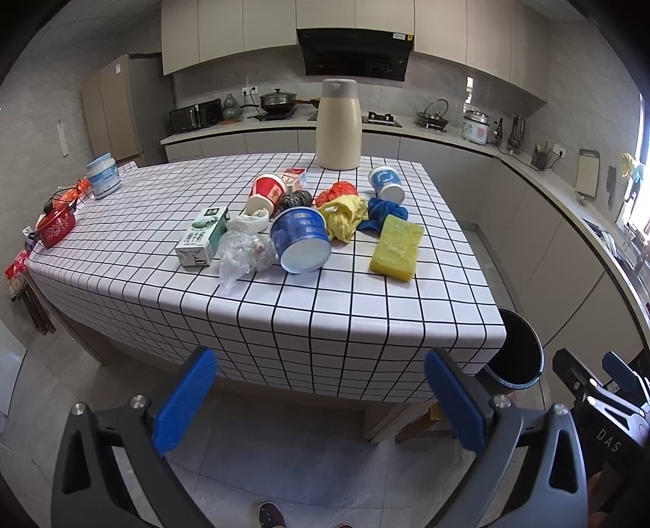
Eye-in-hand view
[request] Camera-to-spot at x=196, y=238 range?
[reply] 34.8 cm.
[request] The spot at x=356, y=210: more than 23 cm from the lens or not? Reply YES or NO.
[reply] YES.
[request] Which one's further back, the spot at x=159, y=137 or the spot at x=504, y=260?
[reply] The spot at x=159, y=137.
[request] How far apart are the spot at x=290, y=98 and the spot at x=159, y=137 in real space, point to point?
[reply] 136.2 cm.
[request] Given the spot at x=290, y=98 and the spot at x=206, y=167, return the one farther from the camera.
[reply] The spot at x=290, y=98.
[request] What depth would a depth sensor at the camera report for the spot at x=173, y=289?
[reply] 31.9 cm.
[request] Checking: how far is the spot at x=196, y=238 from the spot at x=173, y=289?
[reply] 8.6 cm.
